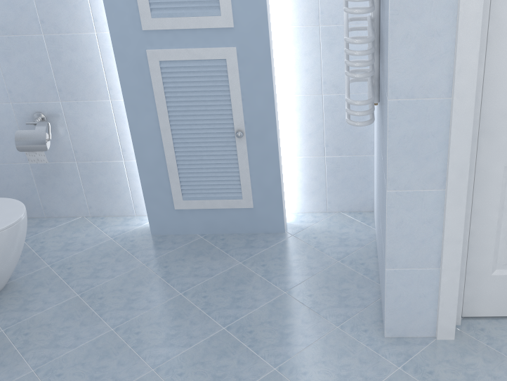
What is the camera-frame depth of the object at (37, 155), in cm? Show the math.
Edge pixels: (49, 140), (29, 162)
Real size parallel to the image plane ≈ 14.7 cm
Apparent size = √((49 - 29)² + (162 - 140)²) = 30 px
Focal length ≈ 620 px
Depth = focal length · real size / apparent size = 620 · 14.7 / 30 = 303.8 cm
